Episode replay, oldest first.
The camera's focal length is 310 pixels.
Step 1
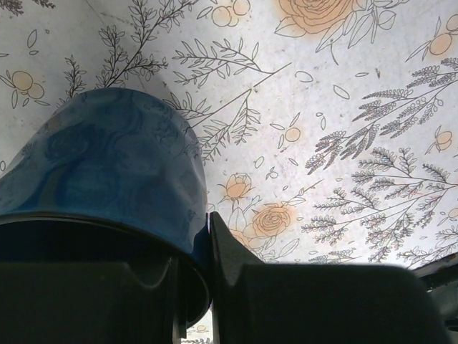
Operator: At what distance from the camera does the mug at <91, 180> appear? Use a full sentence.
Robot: From the lens, the mug at <91, 180> is about 86 millimetres away.
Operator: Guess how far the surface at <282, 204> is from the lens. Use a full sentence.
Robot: The surface at <282, 204> sits 211 millimetres from the camera.
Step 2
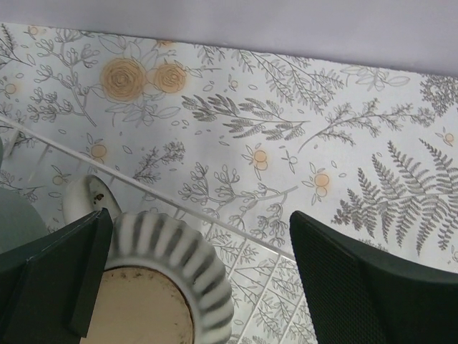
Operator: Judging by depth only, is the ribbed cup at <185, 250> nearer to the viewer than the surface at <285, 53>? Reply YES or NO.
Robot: YES.
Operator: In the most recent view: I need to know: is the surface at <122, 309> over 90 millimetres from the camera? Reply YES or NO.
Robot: YES.
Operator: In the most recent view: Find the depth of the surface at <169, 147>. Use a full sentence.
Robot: The image puts the surface at <169, 147> at a depth of 263 millimetres.
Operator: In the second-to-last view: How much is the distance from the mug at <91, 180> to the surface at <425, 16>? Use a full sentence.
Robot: The distance from the mug at <91, 180> to the surface at <425, 16> is 181 millimetres.
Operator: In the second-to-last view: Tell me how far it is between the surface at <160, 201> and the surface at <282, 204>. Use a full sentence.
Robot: The straight-line distance between the surface at <160, 201> and the surface at <282, 204> is 130 millimetres.
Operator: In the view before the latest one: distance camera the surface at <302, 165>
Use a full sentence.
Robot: The range from the camera to the surface at <302, 165> is 199 millimetres.
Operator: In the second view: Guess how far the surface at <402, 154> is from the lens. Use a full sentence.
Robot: The depth at the surface at <402, 154> is 287 millimetres.
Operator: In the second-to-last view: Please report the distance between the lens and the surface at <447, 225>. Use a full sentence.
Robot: Looking through the camera, the surface at <447, 225> is about 246 millimetres away.
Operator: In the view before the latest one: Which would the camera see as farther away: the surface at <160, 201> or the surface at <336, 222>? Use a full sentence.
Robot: Comparing the surface at <160, 201> with the surface at <336, 222>, the object at greater depth is the surface at <336, 222>.
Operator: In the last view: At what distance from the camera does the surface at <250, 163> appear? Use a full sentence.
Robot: The depth at the surface at <250, 163> is 270 millimetres.
